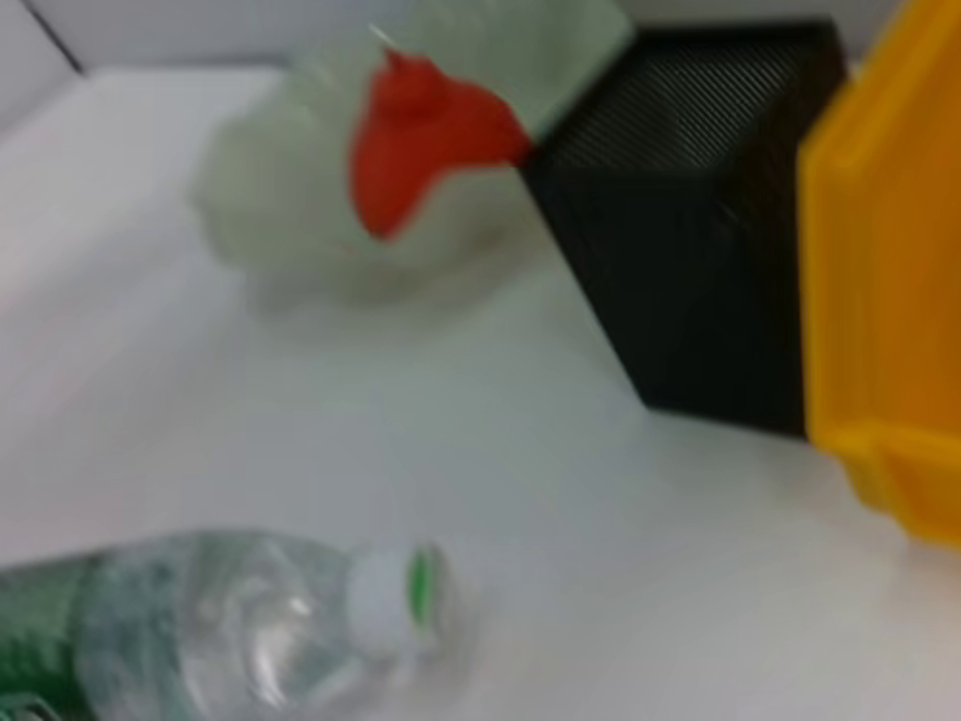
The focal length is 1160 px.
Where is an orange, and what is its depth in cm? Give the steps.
Position in the image: (416, 135)
Edges: (350, 166), (481, 87)
Span in the image = √((481 - 350)² + (166 - 87)²) = 153 px
True span ≈ 6.6 cm
Distance from the camera = focal length × true span / span in the image = 1160 × 6.6 / 153 = 50.0 cm
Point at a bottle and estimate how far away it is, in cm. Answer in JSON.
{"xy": [252, 637], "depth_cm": 33.1}
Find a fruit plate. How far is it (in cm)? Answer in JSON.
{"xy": [268, 183], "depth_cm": 54.9}
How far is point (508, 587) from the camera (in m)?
0.361
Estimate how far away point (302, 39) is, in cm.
74.6
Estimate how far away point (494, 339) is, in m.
0.461
